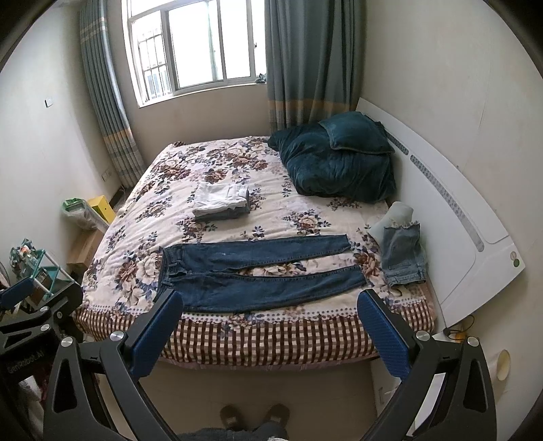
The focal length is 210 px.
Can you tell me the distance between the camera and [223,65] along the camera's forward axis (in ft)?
5.24

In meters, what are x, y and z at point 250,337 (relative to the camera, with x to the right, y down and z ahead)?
(-0.070, 0.366, 0.637)

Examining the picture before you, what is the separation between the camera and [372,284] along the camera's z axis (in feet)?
2.56

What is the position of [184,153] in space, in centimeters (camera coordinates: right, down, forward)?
(-77.0, -67.5, 165.8)

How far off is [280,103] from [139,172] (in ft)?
6.12

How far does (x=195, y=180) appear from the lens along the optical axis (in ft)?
4.40

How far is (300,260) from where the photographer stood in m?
0.89

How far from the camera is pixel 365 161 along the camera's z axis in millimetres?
1081

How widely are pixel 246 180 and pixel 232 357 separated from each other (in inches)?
40.36

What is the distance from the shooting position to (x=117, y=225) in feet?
3.51

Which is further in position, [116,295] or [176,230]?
[176,230]

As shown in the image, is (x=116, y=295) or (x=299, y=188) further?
(x=299, y=188)

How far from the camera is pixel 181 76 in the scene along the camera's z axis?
5.406ft

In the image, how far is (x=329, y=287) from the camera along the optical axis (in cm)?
78.4

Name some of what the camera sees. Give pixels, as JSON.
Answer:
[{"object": "white headboard", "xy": [451, 210]}]

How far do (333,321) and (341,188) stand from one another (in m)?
0.74

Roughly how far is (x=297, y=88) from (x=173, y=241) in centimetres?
165.7

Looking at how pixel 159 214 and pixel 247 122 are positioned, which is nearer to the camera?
pixel 159 214
